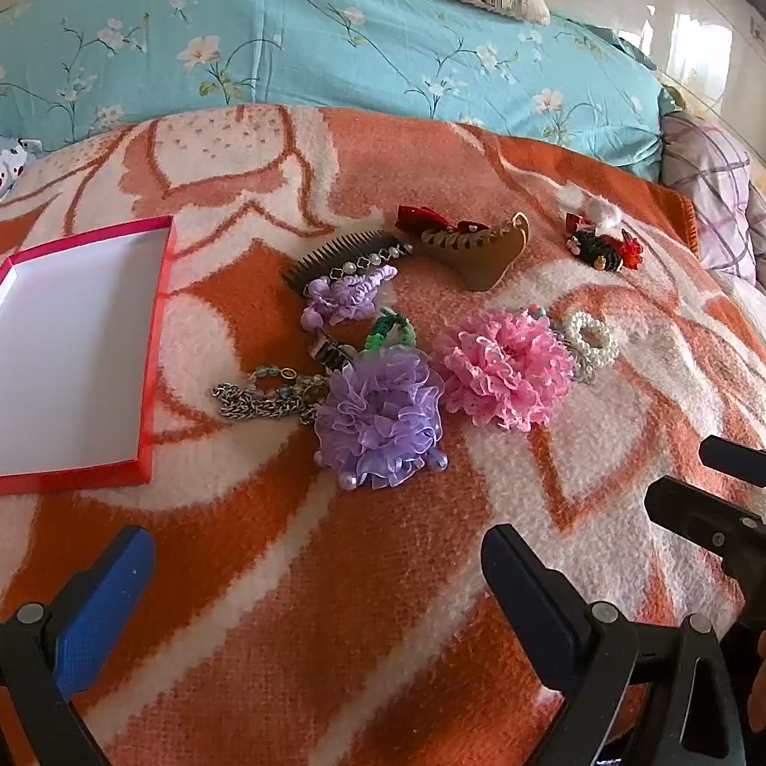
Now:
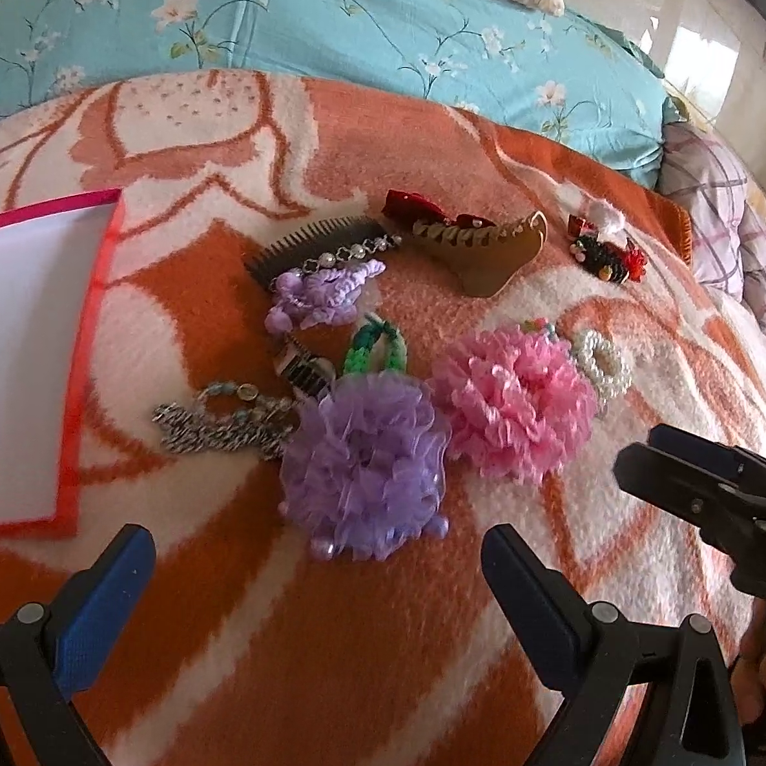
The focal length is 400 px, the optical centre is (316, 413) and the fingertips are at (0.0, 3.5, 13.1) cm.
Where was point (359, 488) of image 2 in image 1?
[374, 430]
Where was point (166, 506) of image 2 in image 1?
[224, 458]
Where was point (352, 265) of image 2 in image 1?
[370, 270]
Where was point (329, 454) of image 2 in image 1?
[351, 406]
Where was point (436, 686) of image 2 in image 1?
[442, 592]
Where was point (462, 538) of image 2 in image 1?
[461, 473]
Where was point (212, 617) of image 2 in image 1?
[260, 542]
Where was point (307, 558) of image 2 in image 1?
[337, 493]
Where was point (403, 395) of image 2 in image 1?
[406, 360]
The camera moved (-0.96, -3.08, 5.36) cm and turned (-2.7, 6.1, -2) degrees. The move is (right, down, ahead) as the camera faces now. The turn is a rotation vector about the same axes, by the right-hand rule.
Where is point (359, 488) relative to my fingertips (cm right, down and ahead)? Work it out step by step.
Match in image 1: (374, 430)
Lens distortion: small
Without the rotation = (374, 430) rotated by (2.7, -6.1, 2) degrees = (331, 412)
Shift in y = 412 - 488 = -76 px
Pixels from centre = 412 - 413 = -1 px
Depth = (focal length × move down - pixels from centre × move ahead) / shift = (400 × (-3.08) - (-1) × 5.36) / (-76) = (-1232 - (-5.36)) / (-76) = -1226.64 / (-76) = 16.1 cm
Right of the camera = (x - centre x) × depth / focal length = (359 - 316) × 16.1 / 400 = 1.7 cm
Down from the camera = (y - centre y) × depth / focal length = (488 - 413) × 16.1 / 400 = 3.0 cm
Offset = (right, down, depth) - fingertips = (1.7, 3.0, 16.1) - (0.0, 3.5, 13.1) = (1.7, -0.5, 3.0) cm
Between the fingers? no
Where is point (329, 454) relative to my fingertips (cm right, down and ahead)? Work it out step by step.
Match in image 1: (351, 406)
Lens distortion: small
Without the rotation = (351, 406) rotated by (2.7, -6.1, 2) degrees = (309, 388)
Shift in y = 388 - 454 = -66 px
Pixels from centre = 388 - 413 = -25 px
Depth = (focal length × move down - pixels from centre × move ahead) / shift = (400 × (-3.08) - (-25) × 5.36) / (-66) = (-1232 - (-134)) / (-66) = -1098 / (-66) = 16.6 cm
Right of the camera = (x - centre x) × depth / focal length = (329 - 316) × 16.6 / 400 = 0.5 cm
Down from the camera = (y - centre y) × depth / focal length = (454 - 413) × 16.6 / 400 = 1.7 cm
Offset = (right, down, depth) - fingertips = (0.5, 1.7, 16.6) - (0.0, 3.5, 13.1) = (0.5, -1.8, 3.5) cm
Between the fingers? no
